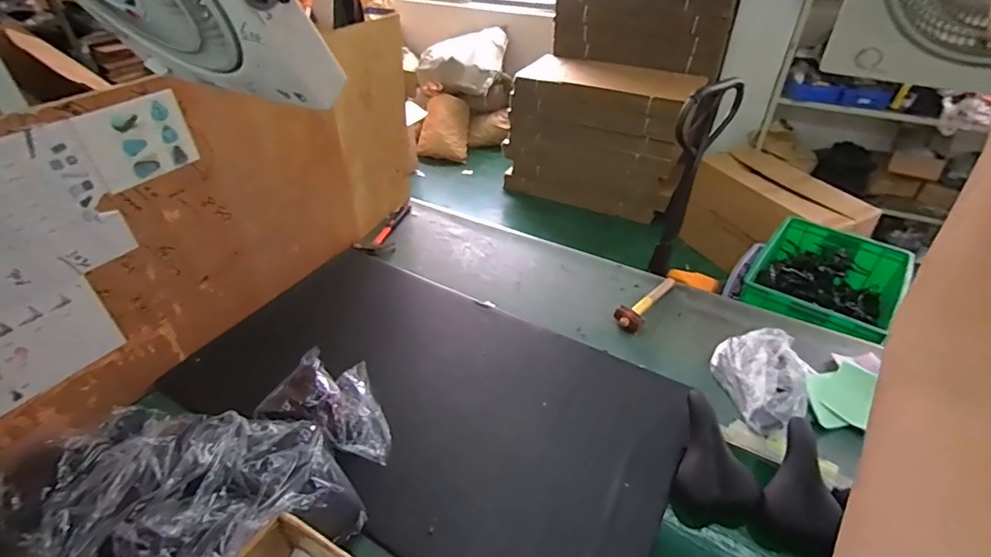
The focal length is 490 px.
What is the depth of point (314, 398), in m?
1.11
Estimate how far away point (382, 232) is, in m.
1.77
